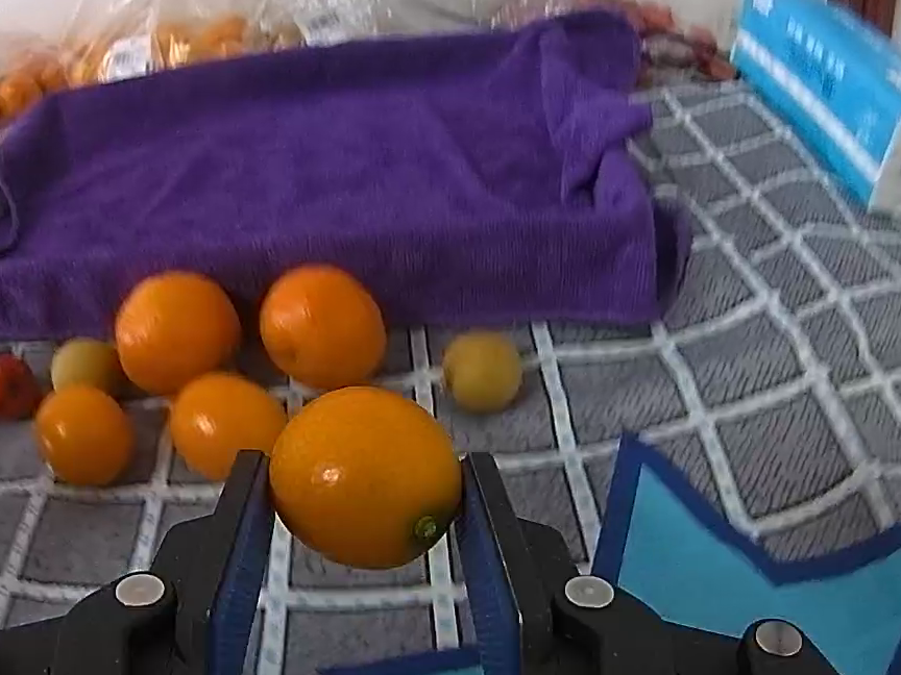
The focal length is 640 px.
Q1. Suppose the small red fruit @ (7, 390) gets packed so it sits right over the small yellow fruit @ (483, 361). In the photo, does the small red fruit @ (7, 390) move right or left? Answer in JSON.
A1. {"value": "right"}

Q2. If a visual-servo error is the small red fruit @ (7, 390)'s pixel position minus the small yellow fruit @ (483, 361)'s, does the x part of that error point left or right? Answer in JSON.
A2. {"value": "left"}

